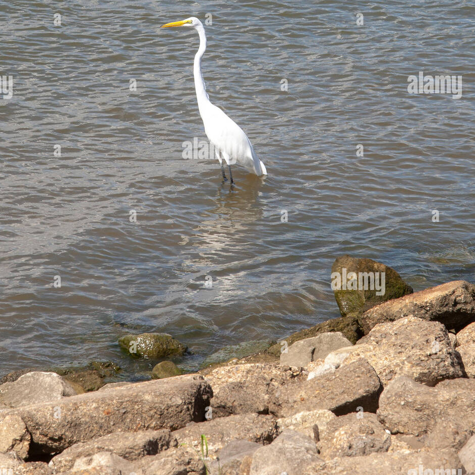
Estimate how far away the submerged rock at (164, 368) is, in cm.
593.8
